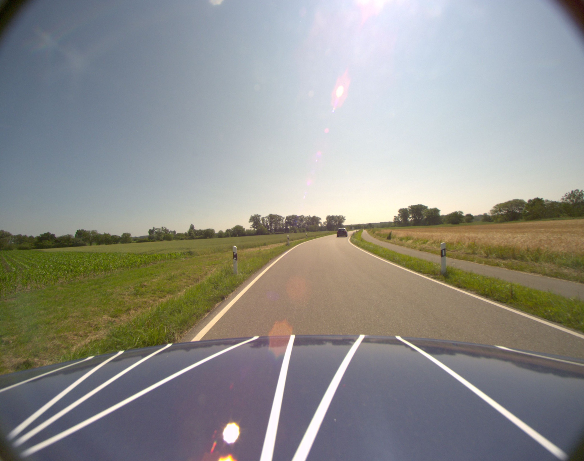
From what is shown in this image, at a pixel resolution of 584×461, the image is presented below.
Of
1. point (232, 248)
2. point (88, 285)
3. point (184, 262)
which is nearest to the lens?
point (88, 285)

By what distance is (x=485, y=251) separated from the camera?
33.9 ft

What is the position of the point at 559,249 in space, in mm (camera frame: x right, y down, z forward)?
(11416, 737, 8779)

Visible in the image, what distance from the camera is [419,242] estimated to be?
18.5 metres

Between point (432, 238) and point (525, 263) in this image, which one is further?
point (432, 238)

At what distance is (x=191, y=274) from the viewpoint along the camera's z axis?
11.8m

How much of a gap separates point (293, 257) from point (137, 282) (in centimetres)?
821

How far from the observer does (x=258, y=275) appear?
772 centimetres

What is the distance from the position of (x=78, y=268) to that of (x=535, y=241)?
29.3 metres

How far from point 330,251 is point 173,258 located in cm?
1431

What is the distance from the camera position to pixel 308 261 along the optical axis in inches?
430

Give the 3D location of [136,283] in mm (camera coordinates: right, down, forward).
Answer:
(-7688, 2476, 10078)

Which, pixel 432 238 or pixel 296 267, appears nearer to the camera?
pixel 296 267

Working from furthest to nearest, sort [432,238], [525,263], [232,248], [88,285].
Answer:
[232,248] > [432,238] > [88,285] > [525,263]

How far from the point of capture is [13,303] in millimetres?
7979

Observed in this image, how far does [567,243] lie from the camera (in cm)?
1044

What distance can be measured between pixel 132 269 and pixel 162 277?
628 centimetres

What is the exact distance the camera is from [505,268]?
8363mm

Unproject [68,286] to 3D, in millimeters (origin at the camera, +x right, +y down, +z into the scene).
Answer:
(-10696, 2575, 9773)

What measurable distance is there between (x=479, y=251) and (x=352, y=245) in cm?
986

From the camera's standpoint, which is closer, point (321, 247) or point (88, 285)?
point (88, 285)

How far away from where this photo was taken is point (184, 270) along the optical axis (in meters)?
12.5

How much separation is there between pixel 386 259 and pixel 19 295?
16.8 metres
